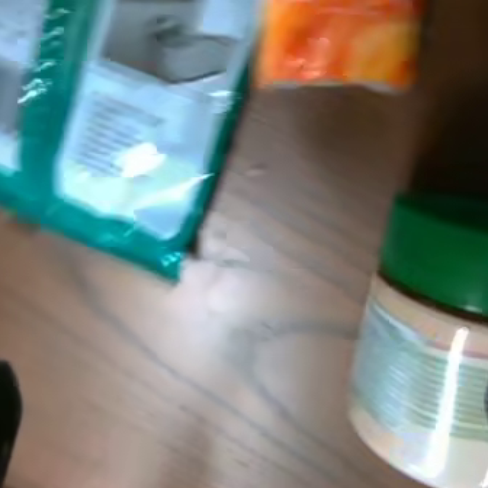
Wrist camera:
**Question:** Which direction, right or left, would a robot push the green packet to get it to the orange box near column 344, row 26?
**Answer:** right

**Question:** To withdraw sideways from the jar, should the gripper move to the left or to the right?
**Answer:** left

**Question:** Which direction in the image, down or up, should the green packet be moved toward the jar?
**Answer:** down

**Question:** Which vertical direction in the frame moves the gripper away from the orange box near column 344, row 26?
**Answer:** down

